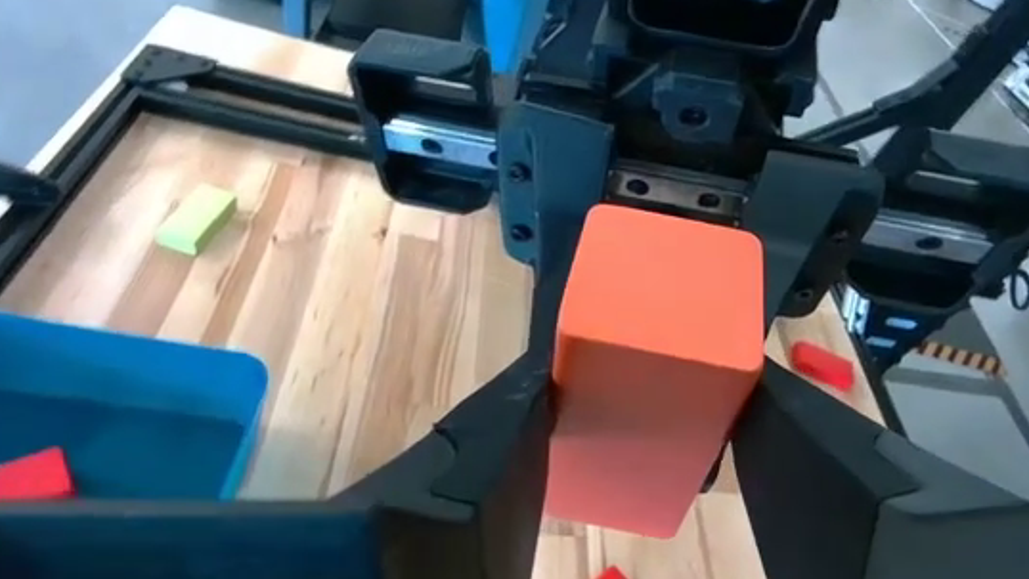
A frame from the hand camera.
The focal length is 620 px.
The orange block at (662, 339) width?
0.029 m
In terms of depth, which comes first from the camera: the orange block at (662, 339) or the red block at (823, 365)?
(a) the red block
(b) the orange block
(b)
